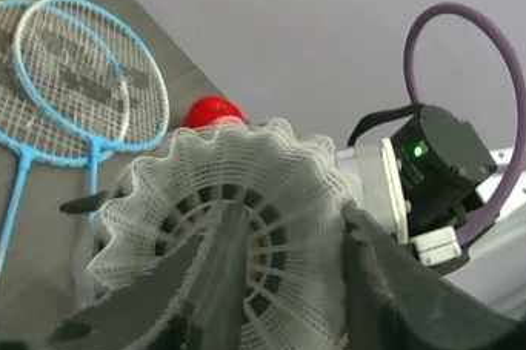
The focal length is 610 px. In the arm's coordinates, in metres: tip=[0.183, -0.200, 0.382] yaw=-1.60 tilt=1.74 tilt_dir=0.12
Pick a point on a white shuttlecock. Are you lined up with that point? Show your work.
White shuttlecock: pixel (288, 183)
Going straight down, the gripper lands at: (290, 213)
Gap right in the picture ≈ -0.004 m
Gap up in the picture ≈ 0.005 m
Picture right, in the arm's axes = (cos(yaw), sin(yaw)) = (cos(-1.60), sin(-1.60)) = (-0.029, -1.000)
Picture up, in the arm's axes = (-sin(yaw), cos(yaw)) = (1.000, -0.029)
Move = gap right × picture right + gap up × picture up = -0.004 × (-0.029, -1.000) + 0.005 × (1.000, -0.029) = (0.005, 0.004) m
Goal = tip + move = (0.183, -0.200) + (0.005, 0.004) = (0.188, -0.196) m
Distance to move = √(0.005² + 0.004²) = 0.006 m
Lined up (within 0.02 m)? 0.006 < 0.02, so yes
